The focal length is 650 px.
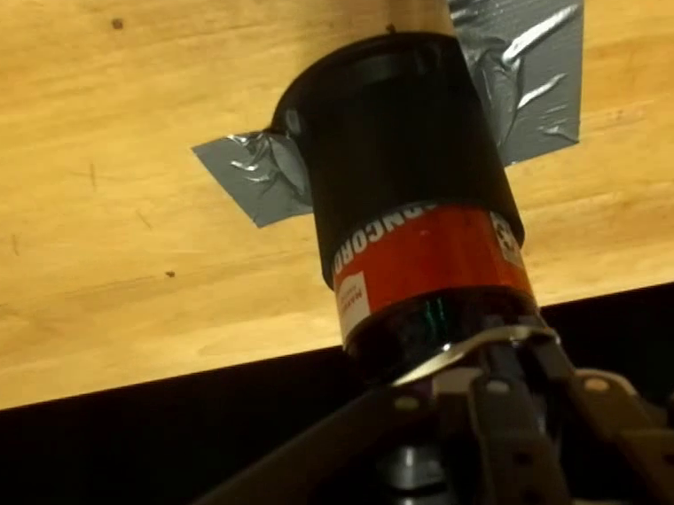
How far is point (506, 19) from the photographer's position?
237 millimetres

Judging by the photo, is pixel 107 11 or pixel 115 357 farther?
pixel 115 357

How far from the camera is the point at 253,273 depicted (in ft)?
1.271

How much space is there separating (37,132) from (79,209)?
0.055m

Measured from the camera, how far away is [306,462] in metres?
0.102

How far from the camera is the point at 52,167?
0.925ft

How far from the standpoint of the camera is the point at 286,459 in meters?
0.104

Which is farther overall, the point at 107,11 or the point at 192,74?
the point at 192,74

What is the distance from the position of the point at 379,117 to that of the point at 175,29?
0.245 ft

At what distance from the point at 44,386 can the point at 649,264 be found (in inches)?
17.75

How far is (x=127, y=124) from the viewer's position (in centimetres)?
26.4

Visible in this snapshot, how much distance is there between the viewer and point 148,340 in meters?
0.451

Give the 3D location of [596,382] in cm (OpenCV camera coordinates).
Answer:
(5.2, 2.6, 12.5)

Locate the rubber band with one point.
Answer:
[456, 352]

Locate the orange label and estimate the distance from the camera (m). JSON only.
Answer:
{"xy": [436, 251], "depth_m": 0.208}

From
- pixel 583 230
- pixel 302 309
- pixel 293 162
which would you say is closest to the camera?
pixel 293 162

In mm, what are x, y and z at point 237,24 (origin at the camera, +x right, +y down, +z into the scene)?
(-34, -78, 227)

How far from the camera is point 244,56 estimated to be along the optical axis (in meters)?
0.240

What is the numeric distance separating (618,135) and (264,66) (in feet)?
0.591
